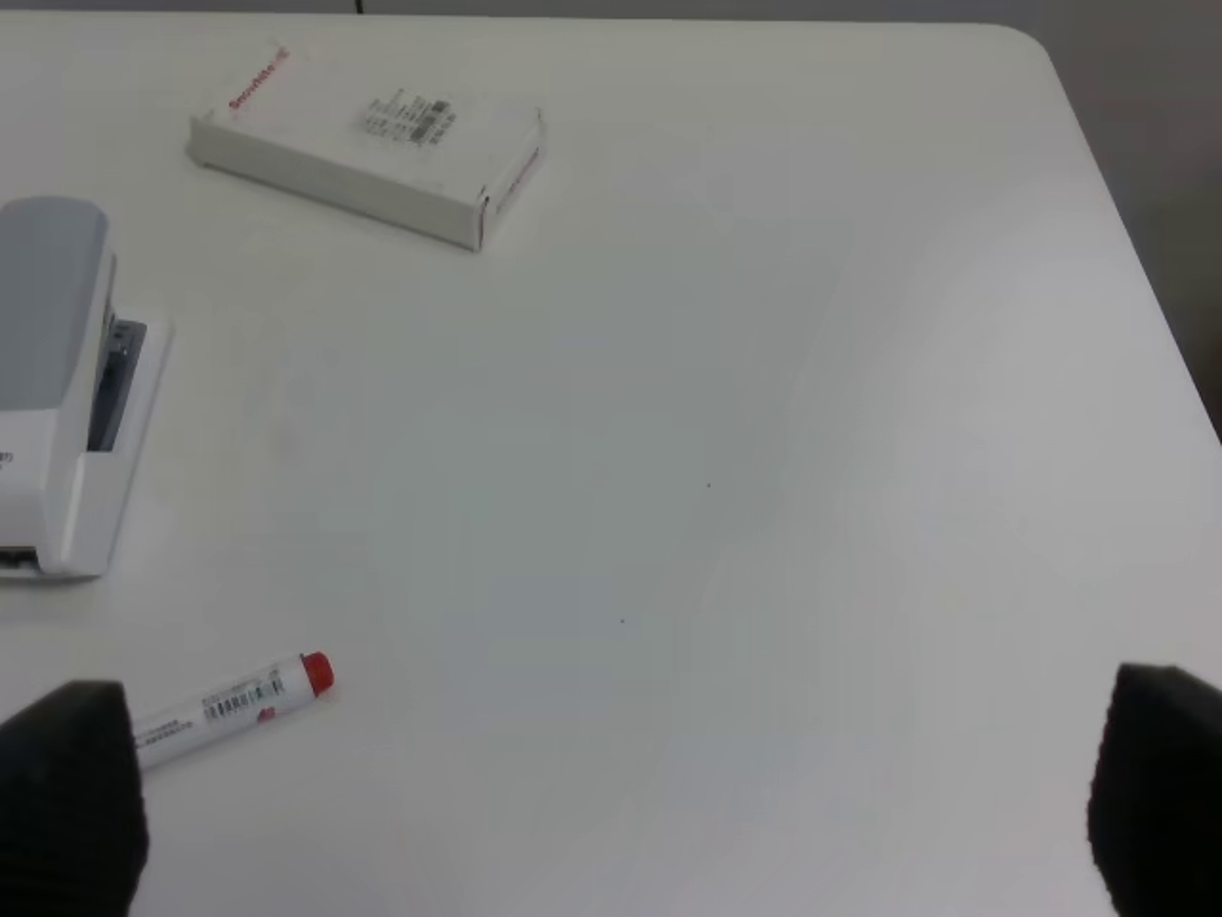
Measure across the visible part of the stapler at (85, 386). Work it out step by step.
Real span ≈ 13.8 cm
Edge pixels: (85, 201), (85, 577)
Span in the image = 577 − 201 = 376 px
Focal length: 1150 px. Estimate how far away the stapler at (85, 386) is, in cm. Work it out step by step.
Depth = focal length × real span ÷ span in the image = 1150 × 13.8 ÷ 376 = 42.2 cm
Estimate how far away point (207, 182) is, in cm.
55.9
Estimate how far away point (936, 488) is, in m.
0.47
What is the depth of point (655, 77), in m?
0.63
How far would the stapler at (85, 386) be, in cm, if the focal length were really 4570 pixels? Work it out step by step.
Depth = focal length × real span ÷ span in the image = 4570 × 13.8 ÷ 376 = 167.7 cm
